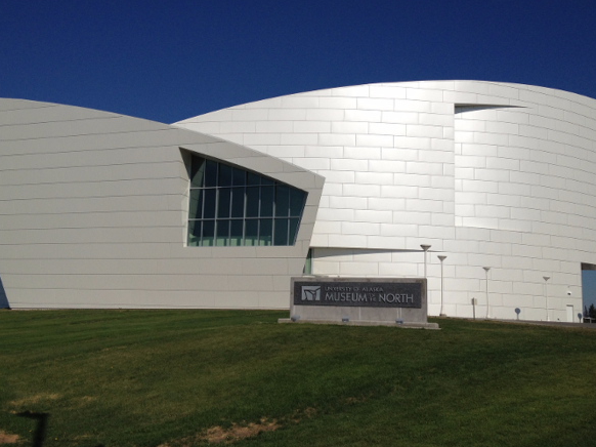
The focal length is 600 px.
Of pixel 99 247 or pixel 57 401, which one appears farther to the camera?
pixel 99 247

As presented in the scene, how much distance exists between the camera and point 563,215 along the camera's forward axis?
43.3m

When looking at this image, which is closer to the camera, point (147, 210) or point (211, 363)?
point (211, 363)

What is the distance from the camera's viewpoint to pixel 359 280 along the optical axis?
22324mm

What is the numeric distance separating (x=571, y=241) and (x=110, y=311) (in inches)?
1274

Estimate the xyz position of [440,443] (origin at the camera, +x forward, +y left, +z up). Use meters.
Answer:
(9.96, -2.37, -3.64)

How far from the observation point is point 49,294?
3697 centimetres

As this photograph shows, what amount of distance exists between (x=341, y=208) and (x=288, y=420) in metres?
27.4

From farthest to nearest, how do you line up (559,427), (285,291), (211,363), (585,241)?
(585,241) → (285,291) → (211,363) → (559,427)

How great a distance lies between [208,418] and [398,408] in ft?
13.3

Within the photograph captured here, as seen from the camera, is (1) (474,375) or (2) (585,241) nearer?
(1) (474,375)

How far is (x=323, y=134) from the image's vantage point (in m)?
40.0

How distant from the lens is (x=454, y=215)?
4017 cm

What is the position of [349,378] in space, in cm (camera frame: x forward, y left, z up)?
(1461, -126, -378)

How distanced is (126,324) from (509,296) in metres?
26.1

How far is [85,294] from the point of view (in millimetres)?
36339

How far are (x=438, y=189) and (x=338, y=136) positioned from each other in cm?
754

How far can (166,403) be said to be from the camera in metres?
14.1

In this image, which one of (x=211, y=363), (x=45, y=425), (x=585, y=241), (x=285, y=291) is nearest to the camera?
(x=45, y=425)

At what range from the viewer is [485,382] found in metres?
13.6

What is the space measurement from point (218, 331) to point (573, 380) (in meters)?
12.1

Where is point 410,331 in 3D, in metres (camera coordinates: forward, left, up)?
(20.04, -3.75, -3.61)

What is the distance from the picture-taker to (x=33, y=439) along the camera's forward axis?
12.1 meters
